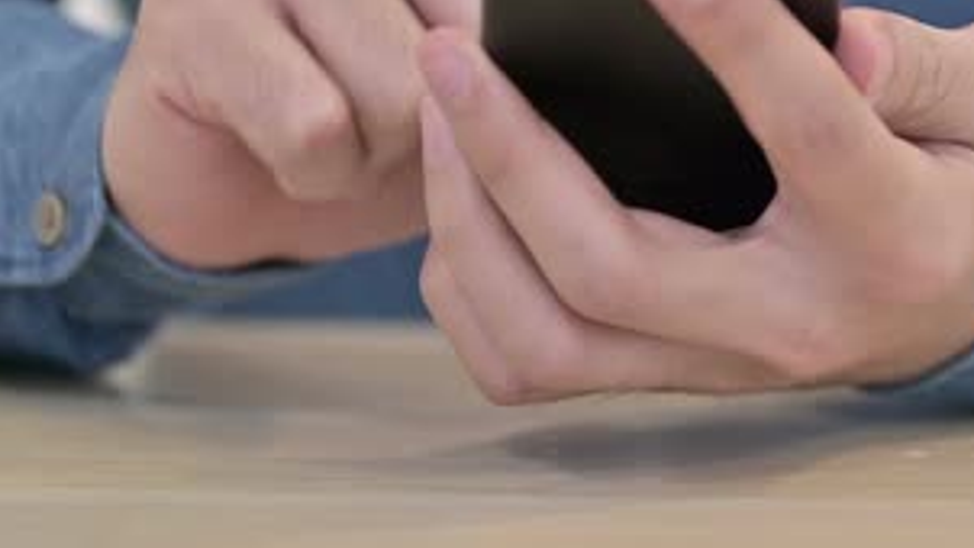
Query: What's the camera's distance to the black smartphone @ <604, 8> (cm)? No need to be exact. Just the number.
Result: 62
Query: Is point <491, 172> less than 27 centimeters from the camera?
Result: No
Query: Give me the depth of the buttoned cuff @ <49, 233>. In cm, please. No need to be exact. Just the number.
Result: 78
